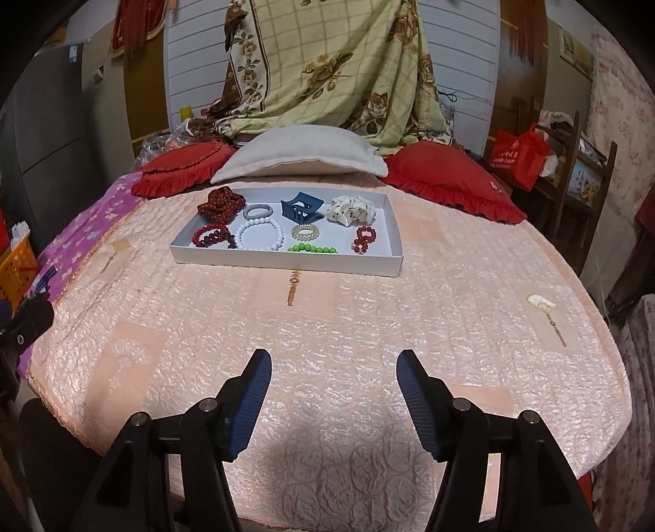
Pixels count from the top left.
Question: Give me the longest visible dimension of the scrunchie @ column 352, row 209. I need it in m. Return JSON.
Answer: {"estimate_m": 0.083}

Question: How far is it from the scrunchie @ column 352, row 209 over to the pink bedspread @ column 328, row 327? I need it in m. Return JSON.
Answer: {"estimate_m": 0.225}

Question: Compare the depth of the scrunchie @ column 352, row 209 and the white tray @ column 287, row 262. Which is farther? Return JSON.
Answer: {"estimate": "scrunchie"}

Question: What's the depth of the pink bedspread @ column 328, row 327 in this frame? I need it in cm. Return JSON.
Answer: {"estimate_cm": 26.6}

